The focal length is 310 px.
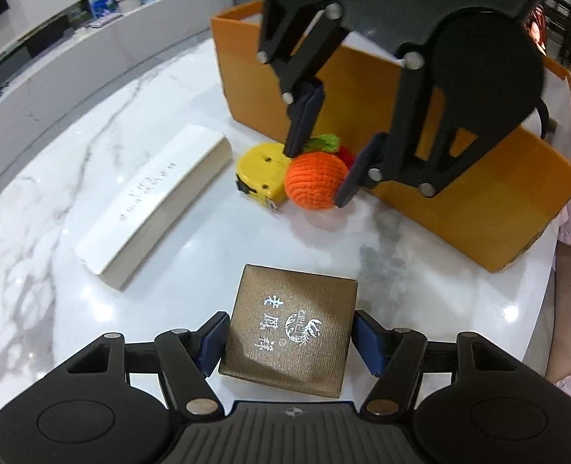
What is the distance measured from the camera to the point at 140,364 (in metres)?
0.089

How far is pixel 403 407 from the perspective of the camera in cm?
5.8

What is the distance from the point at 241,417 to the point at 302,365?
0.222 ft

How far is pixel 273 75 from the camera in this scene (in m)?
0.214

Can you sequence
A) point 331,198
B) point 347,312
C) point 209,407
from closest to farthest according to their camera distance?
point 209,407
point 347,312
point 331,198

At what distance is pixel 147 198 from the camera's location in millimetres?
207

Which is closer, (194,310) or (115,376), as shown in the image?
(115,376)

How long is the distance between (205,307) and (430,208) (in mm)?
167

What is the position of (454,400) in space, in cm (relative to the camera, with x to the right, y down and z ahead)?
(4.0, 3.9, 5.6)

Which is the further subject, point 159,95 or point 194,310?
point 159,95

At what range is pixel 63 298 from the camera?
19.8 centimetres

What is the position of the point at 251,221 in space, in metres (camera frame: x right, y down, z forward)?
(-0.025, -0.008, 0.226)

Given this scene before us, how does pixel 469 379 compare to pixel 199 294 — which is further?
pixel 199 294

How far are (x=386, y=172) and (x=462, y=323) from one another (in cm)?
12.2

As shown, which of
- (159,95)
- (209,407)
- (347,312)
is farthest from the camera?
(159,95)

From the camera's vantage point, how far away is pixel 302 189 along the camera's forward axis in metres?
0.178

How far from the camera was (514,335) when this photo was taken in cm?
16.3

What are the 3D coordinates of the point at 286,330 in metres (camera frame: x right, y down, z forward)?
(0.000, 0.042, 0.127)

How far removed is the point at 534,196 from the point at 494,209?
3.0cm

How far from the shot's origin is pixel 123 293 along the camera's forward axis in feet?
0.653

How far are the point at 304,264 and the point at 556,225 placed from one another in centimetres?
25.3

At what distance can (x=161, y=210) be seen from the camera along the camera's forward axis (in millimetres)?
207

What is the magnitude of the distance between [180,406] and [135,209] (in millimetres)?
176
